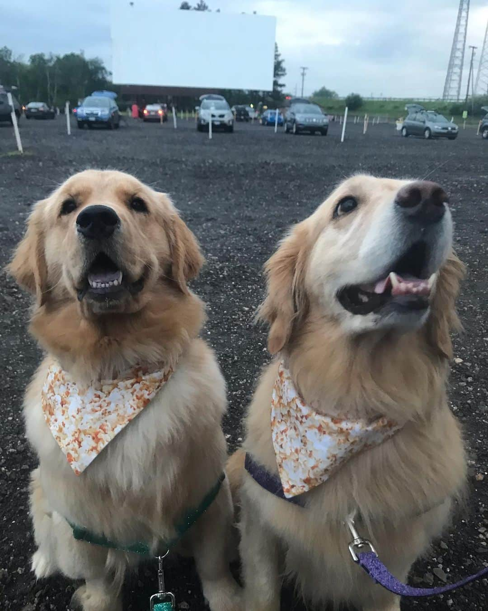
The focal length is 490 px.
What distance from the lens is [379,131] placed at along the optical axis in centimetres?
3009

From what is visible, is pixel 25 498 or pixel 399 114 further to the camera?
pixel 399 114

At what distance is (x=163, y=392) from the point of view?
84.4 inches

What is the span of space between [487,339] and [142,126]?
91.4 feet

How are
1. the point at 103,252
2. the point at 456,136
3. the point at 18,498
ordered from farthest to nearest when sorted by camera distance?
the point at 456,136, the point at 18,498, the point at 103,252

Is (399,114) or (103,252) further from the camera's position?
(399,114)

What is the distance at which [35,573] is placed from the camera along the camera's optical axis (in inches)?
92.7

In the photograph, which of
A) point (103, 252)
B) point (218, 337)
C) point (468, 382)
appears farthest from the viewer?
point (218, 337)

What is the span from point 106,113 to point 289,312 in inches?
988

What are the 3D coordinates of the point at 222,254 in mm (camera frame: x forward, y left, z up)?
(6336, 280, 669)

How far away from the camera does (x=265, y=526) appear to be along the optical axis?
2.02m

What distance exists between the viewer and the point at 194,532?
2328 mm

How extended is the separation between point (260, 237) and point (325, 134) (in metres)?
20.2

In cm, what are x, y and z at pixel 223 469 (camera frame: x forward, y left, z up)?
(231, 10, -78)

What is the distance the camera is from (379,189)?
6.31ft

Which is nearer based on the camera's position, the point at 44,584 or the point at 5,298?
the point at 44,584

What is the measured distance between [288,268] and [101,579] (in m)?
1.63

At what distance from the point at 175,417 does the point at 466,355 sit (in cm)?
295

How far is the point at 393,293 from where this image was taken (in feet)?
5.55

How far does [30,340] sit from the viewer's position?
428 cm

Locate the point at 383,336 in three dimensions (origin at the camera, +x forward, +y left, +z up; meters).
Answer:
(1.85, -0.53, -0.12)

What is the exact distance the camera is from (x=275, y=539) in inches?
81.0

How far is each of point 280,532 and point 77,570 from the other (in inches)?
36.9
